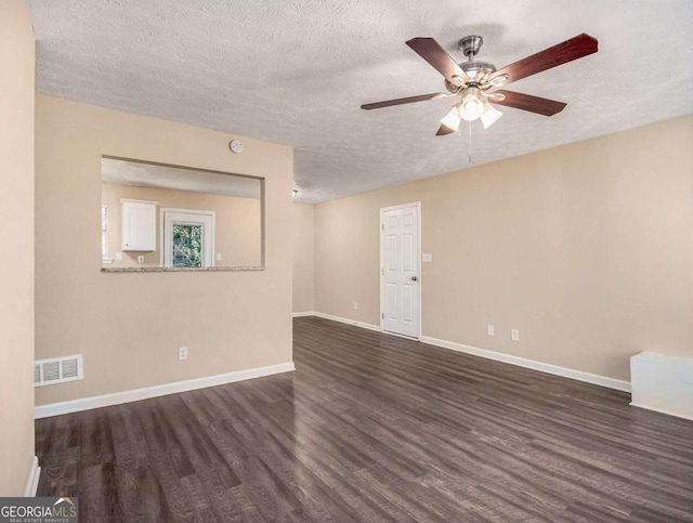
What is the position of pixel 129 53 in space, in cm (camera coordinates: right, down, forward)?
(-133, -128, 222)

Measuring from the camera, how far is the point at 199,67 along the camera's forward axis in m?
2.37

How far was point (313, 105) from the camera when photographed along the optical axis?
9.62ft

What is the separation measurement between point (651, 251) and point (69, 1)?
461 cm

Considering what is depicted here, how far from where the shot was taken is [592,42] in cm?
155

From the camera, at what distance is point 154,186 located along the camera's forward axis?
237 inches

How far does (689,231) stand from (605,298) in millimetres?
885

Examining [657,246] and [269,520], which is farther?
[657,246]

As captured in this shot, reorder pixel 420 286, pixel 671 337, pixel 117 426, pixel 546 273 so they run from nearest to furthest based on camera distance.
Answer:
pixel 117 426, pixel 671 337, pixel 546 273, pixel 420 286

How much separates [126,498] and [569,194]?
452cm

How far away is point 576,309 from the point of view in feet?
12.6

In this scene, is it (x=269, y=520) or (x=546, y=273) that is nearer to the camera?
(x=269, y=520)

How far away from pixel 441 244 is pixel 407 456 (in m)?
3.50

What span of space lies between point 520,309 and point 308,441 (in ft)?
10.1

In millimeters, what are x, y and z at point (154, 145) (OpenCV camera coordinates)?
(-1744, -1051, 3275)

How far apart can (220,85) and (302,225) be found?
207 inches

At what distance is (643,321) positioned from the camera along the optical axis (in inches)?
133

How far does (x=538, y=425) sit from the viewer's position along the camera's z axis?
2.76 m

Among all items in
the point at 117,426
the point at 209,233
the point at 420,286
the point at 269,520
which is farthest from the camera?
the point at 209,233

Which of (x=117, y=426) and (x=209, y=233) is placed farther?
(x=209, y=233)

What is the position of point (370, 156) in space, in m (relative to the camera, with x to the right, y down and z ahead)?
(0.29, -1.27, 4.35)

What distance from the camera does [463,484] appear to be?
6.64 feet

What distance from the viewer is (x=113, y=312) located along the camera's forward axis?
310cm
